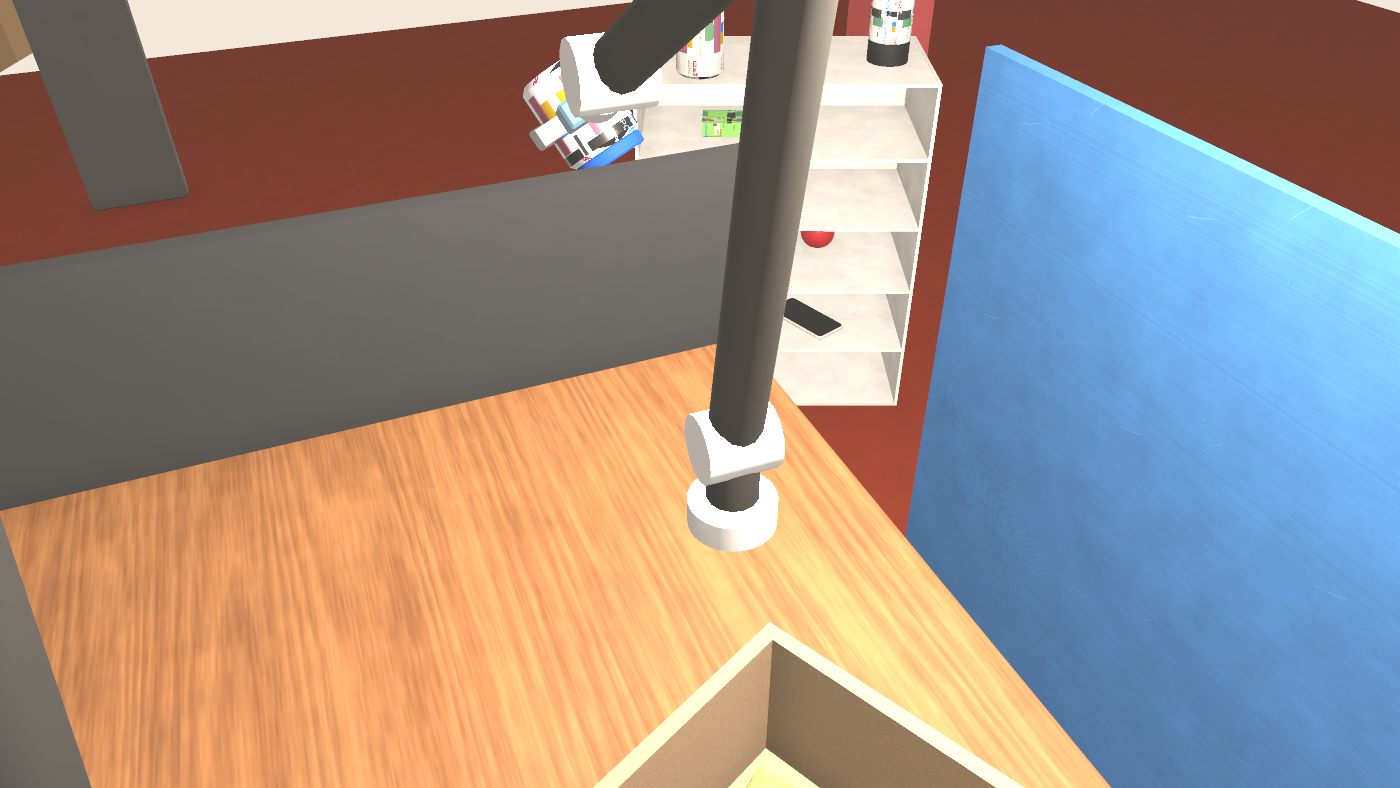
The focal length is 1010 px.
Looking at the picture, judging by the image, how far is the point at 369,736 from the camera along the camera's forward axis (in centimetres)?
73.3

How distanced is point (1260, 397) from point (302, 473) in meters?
0.870

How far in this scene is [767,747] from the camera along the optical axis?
720 mm

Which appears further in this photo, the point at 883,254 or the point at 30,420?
the point at 883,254

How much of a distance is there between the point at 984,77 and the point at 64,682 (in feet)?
3.392

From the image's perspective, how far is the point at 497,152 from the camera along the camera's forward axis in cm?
328.6

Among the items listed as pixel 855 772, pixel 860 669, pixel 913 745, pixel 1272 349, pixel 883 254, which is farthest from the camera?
pixel 883 254

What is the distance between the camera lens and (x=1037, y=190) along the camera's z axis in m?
1.069

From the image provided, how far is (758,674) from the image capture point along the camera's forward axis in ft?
2.158

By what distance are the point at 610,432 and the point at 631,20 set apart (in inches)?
17.17

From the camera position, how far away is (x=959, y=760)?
58.1cm

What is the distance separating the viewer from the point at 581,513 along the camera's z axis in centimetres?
92.3

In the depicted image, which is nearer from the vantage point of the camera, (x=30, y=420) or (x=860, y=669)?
(x=860, y=669)

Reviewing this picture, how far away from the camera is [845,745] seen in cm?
65.1

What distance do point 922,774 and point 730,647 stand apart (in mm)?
221

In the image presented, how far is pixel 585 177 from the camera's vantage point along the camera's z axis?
3.186ft

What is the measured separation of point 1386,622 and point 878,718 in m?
0.476

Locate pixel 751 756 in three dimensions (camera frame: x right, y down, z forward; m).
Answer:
(0.036, 0.254, 0.707)

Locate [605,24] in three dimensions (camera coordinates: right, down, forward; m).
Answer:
(-0.412, -1.613, 4.410)

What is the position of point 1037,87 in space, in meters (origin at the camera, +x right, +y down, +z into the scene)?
(0.345, -0.313, 1.032)

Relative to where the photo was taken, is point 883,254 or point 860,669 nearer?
point 860,669

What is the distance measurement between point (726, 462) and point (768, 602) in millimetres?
122

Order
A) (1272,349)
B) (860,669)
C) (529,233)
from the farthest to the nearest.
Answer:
(529,233)
(1272,349)
(860,669)
